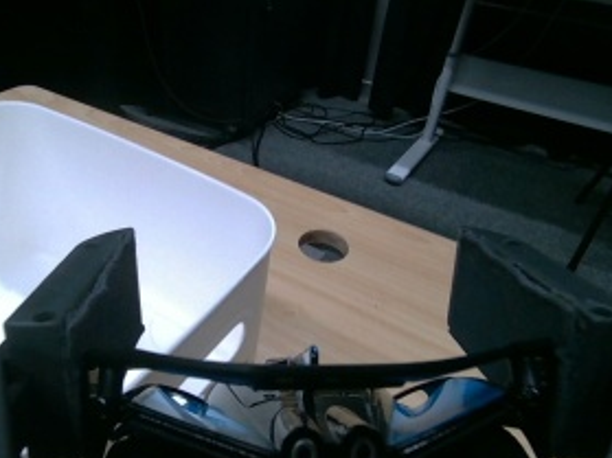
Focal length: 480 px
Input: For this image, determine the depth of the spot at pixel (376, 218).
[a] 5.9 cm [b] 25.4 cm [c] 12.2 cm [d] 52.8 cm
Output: [d]
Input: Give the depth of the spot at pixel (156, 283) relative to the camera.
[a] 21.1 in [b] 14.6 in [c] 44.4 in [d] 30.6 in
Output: [b]
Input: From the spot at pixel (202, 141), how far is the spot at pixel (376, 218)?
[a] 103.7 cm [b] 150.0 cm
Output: [b]
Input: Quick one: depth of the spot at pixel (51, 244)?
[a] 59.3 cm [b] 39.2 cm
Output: [b]
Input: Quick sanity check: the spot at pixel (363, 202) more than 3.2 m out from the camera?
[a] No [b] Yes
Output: [a]
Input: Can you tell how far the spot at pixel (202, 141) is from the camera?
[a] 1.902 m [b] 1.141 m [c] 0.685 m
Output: [a]
